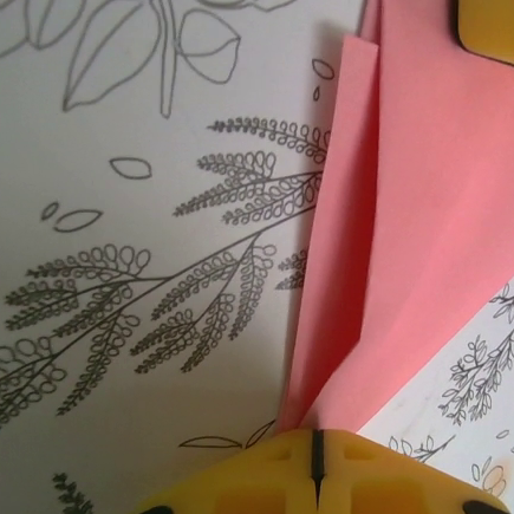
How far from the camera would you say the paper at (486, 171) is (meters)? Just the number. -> 0.100
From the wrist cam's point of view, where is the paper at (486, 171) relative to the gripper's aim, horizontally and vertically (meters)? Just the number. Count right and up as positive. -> (0.037, 0.050)
